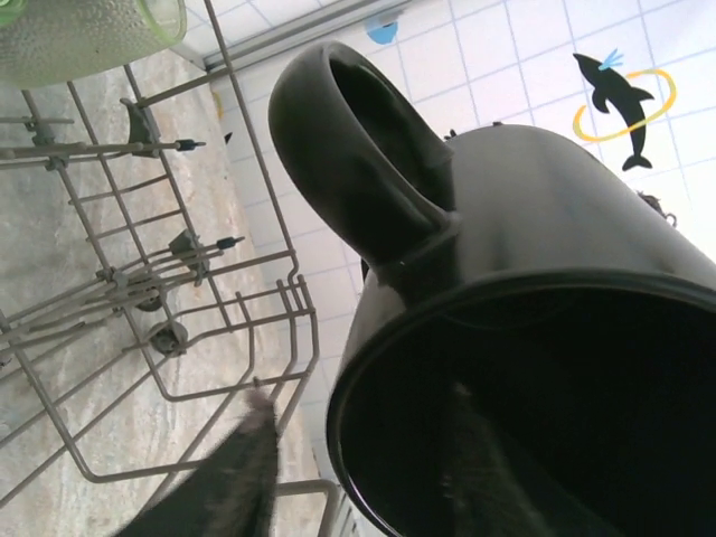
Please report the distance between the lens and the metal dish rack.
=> 465 millimeters
